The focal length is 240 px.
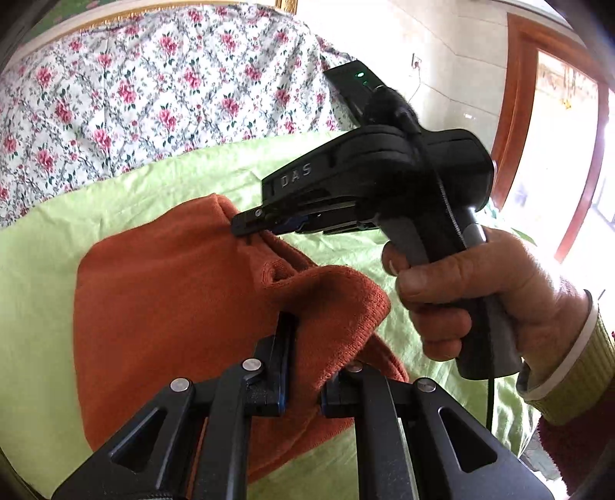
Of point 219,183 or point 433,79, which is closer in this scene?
point 219,183

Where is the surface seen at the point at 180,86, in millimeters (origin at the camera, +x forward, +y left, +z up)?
(357, 264, 369)

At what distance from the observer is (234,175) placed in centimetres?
41.2

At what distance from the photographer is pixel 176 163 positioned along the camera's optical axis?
1.311ft

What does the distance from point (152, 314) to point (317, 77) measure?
70.4cm

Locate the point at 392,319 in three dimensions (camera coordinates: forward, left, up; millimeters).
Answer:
(214, -87, -59)

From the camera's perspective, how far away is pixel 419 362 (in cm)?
17.8

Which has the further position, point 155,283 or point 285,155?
point 285,155

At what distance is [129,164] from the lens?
1.195 ft

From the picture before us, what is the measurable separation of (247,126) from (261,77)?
0.142m

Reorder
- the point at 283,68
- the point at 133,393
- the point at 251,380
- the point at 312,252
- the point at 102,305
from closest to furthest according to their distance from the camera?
1. the point at 251,380
2. the point at 133,393
3. the point at 102,305
4. the point at 312,252
5. the point at 283,68

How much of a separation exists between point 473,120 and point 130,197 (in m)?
2.110

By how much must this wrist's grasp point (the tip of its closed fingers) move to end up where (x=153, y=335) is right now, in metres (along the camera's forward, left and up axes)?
(0.004, 0.103, -0.018)

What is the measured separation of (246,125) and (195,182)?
0.737 feet

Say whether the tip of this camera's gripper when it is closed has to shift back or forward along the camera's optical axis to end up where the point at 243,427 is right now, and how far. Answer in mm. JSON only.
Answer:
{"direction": "back", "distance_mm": 81}

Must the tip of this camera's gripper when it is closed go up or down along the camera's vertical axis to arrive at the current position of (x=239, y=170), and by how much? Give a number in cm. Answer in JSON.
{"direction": "up", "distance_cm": 20.6}

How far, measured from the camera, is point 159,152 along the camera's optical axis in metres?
0.398

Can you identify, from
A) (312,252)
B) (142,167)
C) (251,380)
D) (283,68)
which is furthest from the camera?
(283,68)

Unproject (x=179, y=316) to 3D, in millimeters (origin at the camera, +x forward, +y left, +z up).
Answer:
(145, 86, -40)

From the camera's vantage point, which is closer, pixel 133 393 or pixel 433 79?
pixel 133 393

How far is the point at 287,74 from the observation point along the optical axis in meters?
0.488

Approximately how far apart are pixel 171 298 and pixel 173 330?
0.027 metres

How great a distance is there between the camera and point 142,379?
118 mm

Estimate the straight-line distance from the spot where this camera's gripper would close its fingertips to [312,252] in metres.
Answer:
0.158

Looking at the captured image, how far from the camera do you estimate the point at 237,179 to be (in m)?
0.401

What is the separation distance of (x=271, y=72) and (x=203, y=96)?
0.627 feet

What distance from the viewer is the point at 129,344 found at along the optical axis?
0.425ft
